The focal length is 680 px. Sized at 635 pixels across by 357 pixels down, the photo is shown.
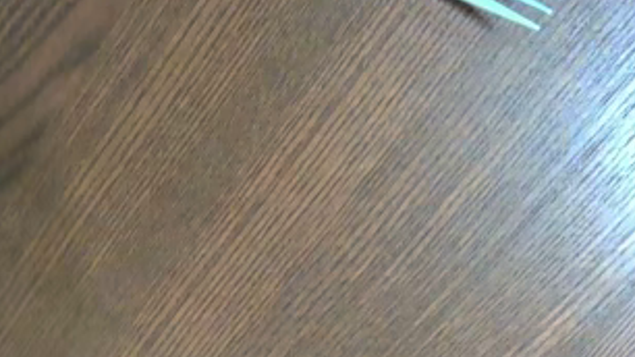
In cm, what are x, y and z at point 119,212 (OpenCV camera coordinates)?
(-6.9, 1.2, 22.9)

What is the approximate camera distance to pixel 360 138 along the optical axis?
0.759 feet

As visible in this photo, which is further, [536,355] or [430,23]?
[536,355]

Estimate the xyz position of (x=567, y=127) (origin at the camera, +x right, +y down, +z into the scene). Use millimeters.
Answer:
(81, -16, 236)

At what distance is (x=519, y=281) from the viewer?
9.59 inches

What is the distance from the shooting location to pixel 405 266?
0.240 meters

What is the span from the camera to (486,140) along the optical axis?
0.235 meters

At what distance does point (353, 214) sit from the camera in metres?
0.235

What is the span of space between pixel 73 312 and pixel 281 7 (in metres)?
0.129

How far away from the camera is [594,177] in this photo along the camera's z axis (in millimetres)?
239

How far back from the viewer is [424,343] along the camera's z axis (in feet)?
0.804

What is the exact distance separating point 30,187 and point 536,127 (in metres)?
0.173

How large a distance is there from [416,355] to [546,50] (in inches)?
4.39

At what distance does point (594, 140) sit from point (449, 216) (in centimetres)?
5.2

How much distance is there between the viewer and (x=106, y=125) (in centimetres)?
22.4

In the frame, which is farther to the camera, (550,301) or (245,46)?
(550,301)

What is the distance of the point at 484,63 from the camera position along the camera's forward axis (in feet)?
0.757

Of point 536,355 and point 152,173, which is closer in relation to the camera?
point 152,173

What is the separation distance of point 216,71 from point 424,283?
0.102 metres

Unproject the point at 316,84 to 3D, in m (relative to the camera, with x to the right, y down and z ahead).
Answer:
(-0.001, -0.031, 0.228)

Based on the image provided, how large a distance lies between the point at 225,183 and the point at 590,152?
4.78 inches
